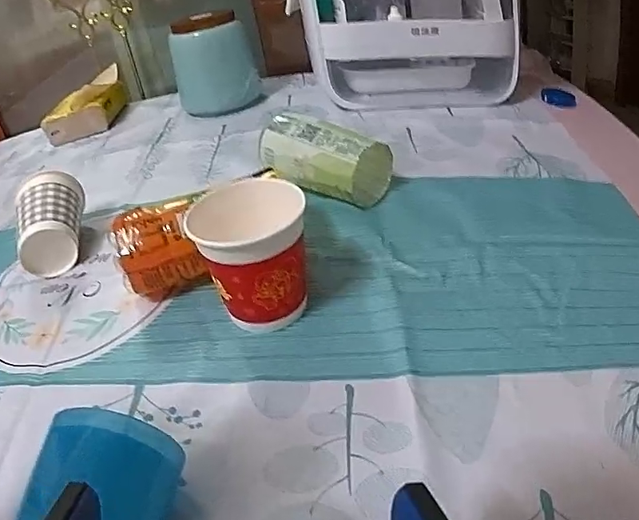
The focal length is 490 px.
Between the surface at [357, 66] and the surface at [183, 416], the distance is 44.4 centimeters.
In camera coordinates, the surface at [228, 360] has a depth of 28.6 centimeters.
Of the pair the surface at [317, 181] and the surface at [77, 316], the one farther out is the surface at [317, 181].
